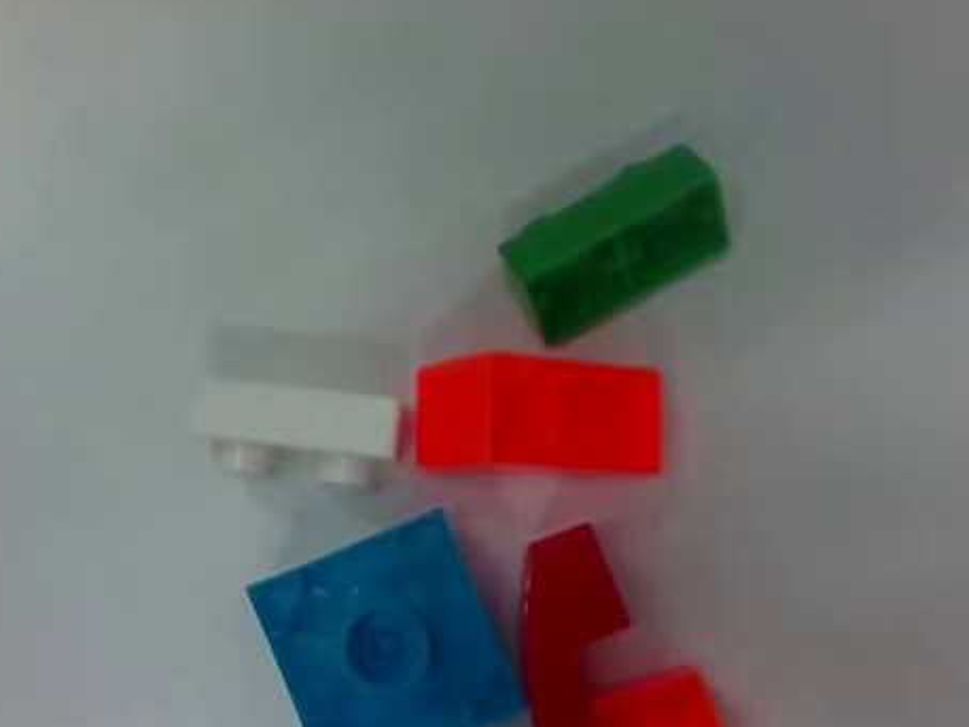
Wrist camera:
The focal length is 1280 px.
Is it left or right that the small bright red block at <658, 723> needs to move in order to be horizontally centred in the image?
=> left
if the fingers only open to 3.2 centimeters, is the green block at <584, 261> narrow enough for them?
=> yes
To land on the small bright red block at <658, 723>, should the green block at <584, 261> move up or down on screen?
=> down
